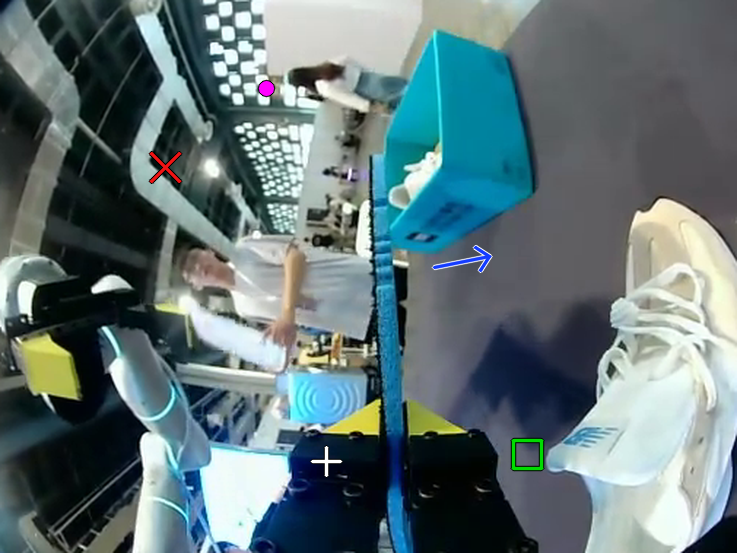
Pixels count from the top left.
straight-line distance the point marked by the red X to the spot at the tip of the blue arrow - 6786 millimeters
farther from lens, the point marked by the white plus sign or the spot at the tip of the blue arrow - The spot at the tip of the blue arrow
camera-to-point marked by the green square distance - 303 millimeters
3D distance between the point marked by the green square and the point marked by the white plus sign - 366 millimeters
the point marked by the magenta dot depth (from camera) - 5457 millimeters
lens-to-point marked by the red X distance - 5078 millimeters
